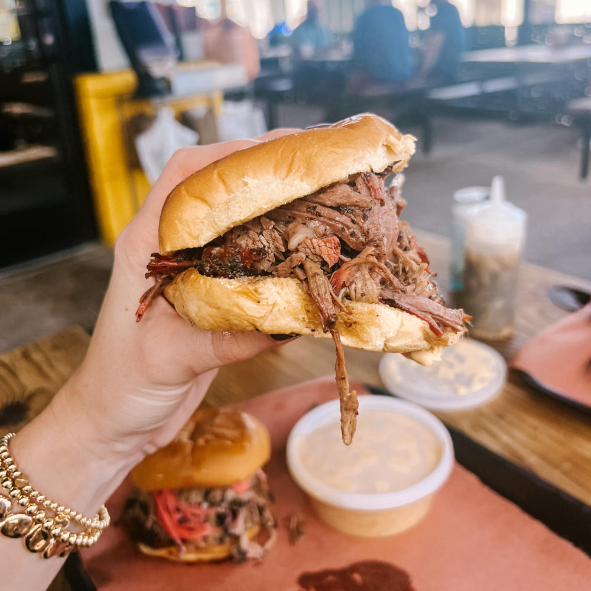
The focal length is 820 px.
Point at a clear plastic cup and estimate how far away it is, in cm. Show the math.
Location: (370, 504)
Edges: (288, 468), (445, 481)
Apparent size = √((445 − 288)² + (481 − 468)²) = 158 px
Physical size ≈ 10.8 cm
Depth = focal length × physical size ÷ apparent size = 820 × 10.8 ÷ 158 = 56.1 cm
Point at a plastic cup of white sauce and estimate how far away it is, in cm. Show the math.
Location: (372, 466)
Edges: (288, 466), (453, 463)
Apparent size = √((453 − 288)² + (466 − 463)²) = 165 px
Physical size ≈ 11.8 cm
Depth = focal length × physical size ÷ apparent size = 820 × 11.8 ÷ 165 = 58.6 cm
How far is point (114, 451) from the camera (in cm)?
58.4
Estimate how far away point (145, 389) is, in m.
0.555
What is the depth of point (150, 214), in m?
0.587
